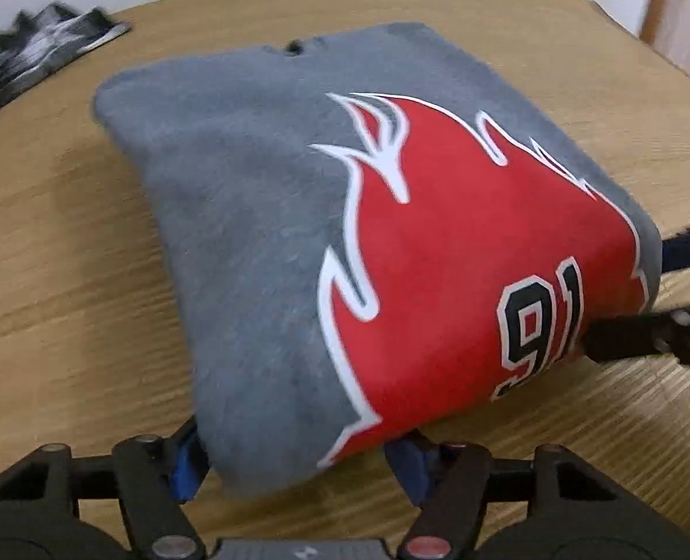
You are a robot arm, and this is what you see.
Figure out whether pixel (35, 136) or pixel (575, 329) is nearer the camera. Pixel (575, 329).
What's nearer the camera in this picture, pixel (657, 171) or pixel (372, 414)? Pixel (372, 414).
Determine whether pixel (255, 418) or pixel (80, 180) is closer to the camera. Pixel (255, 418).
